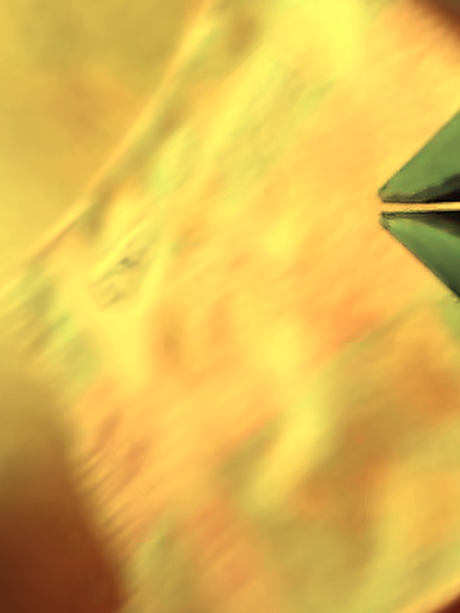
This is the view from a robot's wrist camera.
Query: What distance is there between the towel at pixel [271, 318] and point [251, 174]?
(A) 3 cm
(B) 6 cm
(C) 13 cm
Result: B
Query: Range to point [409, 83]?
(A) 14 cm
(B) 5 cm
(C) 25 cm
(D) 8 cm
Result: C
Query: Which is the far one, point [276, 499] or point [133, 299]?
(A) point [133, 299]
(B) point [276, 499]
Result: A
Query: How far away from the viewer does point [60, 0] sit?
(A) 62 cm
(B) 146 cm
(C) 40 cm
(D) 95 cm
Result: C
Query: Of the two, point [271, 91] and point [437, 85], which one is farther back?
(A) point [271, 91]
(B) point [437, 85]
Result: A
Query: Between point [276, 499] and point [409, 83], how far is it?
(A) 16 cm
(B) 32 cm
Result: A
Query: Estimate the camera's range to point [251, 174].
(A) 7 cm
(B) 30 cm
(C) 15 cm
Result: B
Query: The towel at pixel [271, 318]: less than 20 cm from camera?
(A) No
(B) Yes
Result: A
